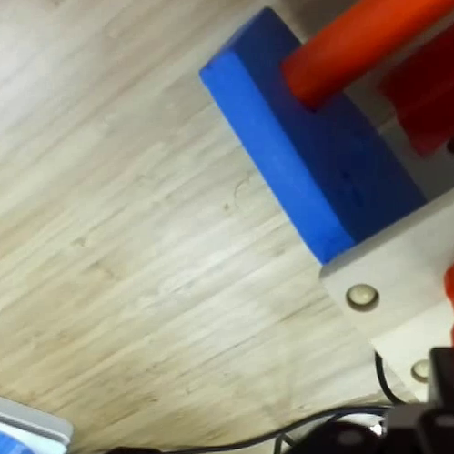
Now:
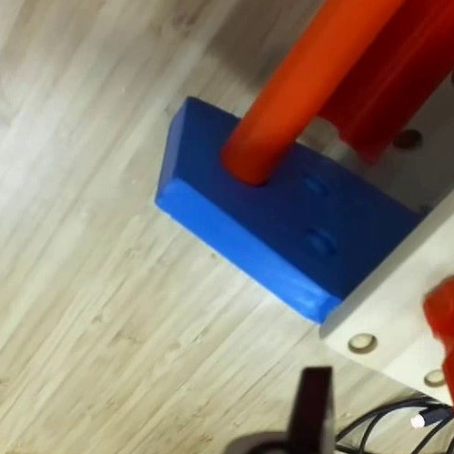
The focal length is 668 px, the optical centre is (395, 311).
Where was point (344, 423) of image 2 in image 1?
[299, 415]
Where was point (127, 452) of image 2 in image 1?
[62, 392]
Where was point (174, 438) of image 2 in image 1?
[117, 388]
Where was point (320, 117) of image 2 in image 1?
[381, 91]
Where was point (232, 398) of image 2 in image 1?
[193, 362]
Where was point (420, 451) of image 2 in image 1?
out of view
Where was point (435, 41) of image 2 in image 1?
out of view
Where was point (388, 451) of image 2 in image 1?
out of view
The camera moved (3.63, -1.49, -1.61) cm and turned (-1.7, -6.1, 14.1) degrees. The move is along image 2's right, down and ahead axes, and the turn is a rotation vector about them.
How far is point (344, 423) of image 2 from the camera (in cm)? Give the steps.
Match in image 1: (299, 415)
Lens distortion: small
With the camera's turn undone = (299, 415) rotated by (1.7, 6.1, -14.1) degrees = (396, 406)
Parallax in x = 396 - 344 = 52 px
Pixels from centre = 396 - 395 = 1 px
Depth = (focal length × move right - pixels from centre × move ahead) / parallax = (668 × 3.63 - 1 × (-1.61)) / 52 = (2424.84 - (-1.61)) / 52 = 2426.45 / 52 = 46.7 cm
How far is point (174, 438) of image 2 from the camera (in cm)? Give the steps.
Match in image 1: (117, 388)
Lens distortion: small
With the camera's turn undone = (117, 388) rotated by (1.7, 6.1, -14.1) degrees = (221, 420)
Parallax in x = 221 - 174 = 47 px
Pixels from centre = 221 - 395 = -174 px
Depth = (focal length × move right - pixels from centre × move ahead) / parallax = (668 × 3.63 - (-174) × (-1.61)) / 47 = (2424.84 - 280.14) / 47 = 2144.7 / 47 = 45.6 cm
